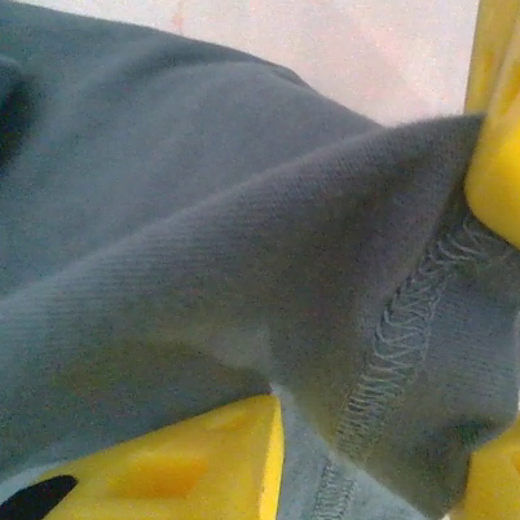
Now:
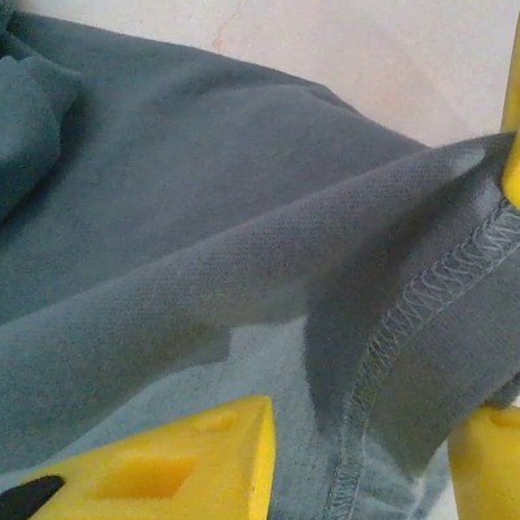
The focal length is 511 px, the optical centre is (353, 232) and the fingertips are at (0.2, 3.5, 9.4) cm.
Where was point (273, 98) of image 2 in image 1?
[230, 82]
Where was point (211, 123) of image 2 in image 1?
[161, 107]
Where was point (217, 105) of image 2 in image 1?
[167, 88]
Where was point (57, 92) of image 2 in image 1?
out of view
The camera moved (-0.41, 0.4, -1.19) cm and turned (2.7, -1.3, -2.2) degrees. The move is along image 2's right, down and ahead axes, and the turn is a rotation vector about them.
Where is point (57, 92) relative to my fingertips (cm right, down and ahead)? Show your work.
Match in image 1: out of view, so can't triangulate
Depth ≈ 16.4 cm
Right of the camera = (x − centre x) × depth / focal length = (57 − 353) × 16.4 / 511 = -9.5 cm
Down from the camera = (y − centre y) × depth / focal length = (92 − 232) × 16.4 / 511 = -4.5 cm
Offset = (right, down, depth) − fingertips = (-9.5, -4.5, 16.4) − (0.2, 3.5, 9.4) = (-9.7, -8.0, 7.0) cm
Between the fingers? no
